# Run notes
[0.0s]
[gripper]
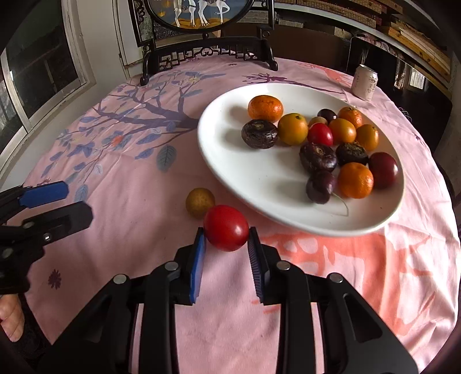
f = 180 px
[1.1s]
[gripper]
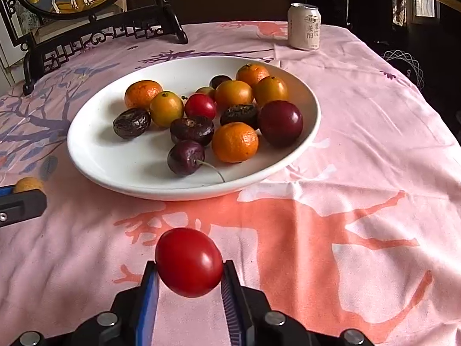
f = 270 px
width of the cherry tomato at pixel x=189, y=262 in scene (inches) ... 1.1
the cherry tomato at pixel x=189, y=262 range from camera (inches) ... 4.2
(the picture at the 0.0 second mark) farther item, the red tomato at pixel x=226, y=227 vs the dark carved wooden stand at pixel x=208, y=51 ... dark carved wooden stand
